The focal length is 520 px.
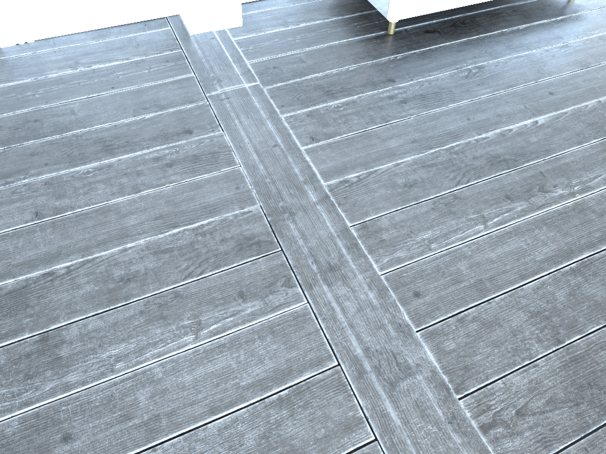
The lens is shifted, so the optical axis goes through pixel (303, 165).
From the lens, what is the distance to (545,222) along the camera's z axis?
1527 millimetres

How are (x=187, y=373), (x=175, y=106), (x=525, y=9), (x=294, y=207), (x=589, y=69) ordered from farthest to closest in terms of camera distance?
(x=525, y=9), (x=589, y=69), (x=175, y=106), (x=294, y=207), (x=187, y=373)

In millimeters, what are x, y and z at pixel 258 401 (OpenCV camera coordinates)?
(-99, 525, 1153)

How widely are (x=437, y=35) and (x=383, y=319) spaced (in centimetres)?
137

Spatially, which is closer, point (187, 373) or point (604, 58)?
point (187, 373)

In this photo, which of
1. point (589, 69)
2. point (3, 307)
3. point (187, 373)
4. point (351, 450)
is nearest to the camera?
point (351, 450)

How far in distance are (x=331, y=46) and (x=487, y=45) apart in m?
0.66

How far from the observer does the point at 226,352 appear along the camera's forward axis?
1.22m

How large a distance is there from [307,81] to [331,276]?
848 millimetres

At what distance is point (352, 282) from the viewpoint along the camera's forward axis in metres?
1.35

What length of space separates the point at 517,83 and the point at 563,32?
0.49 metres

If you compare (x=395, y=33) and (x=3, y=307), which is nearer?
(x=3, y=307)

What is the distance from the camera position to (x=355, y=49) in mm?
2120

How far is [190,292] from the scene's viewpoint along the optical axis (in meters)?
1.32

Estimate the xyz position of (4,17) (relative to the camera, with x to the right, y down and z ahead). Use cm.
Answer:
(-112, -55, 195)

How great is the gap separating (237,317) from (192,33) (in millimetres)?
1282

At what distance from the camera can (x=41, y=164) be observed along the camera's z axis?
161cm

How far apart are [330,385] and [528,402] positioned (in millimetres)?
444

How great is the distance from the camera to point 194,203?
1526 millimetres

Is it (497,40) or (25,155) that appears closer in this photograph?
(25,155)

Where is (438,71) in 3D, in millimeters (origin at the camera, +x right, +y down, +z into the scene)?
(528, -364, 2034)

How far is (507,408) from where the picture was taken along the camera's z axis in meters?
1.15

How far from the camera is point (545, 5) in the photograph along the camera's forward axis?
2436 mm
